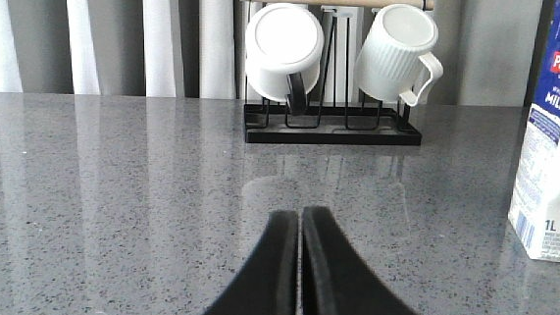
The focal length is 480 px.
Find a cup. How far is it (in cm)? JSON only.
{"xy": [394, 55], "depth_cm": 55.4}
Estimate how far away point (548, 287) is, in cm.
34.0
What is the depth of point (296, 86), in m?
0.529
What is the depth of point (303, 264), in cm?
9.9
